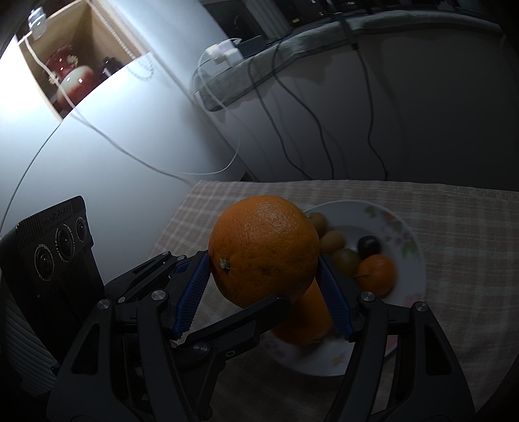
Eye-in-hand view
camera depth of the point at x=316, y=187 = 288 mm
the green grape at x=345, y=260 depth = 165 mm
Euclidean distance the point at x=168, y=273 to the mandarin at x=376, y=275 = 164 mm
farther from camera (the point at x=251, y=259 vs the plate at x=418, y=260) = the plate at x=418, y=260
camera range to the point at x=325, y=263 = 104 mm
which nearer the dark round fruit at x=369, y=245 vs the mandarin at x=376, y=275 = the mandarin
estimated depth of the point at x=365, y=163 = 421 mm
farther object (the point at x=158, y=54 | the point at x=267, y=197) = the point at x=158, y=54
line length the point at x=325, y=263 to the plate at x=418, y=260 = 98 mm
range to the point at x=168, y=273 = 136 mm
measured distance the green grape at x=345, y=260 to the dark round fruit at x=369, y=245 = 27 mm
